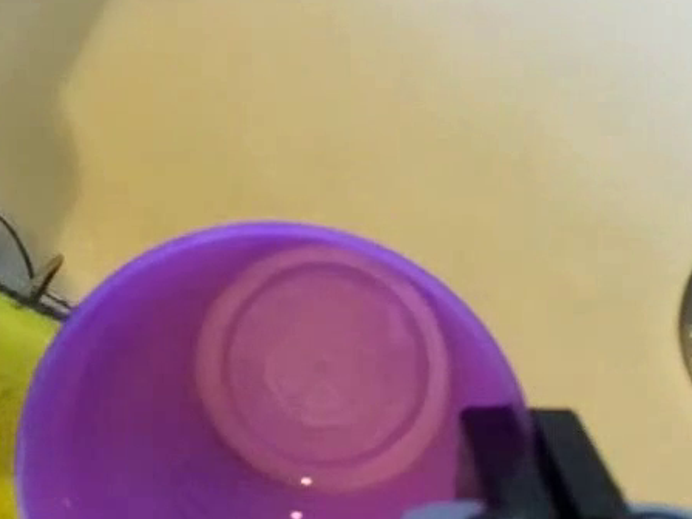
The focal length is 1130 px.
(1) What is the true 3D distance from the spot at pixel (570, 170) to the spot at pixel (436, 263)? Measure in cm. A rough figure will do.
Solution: 6
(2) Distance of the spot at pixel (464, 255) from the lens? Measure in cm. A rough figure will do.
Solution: 45
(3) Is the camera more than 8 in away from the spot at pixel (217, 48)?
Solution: Yes.
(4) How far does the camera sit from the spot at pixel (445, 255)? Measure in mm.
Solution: 455
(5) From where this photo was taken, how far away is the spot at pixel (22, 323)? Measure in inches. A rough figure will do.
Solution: 12
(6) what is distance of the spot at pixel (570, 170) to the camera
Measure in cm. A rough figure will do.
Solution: 44
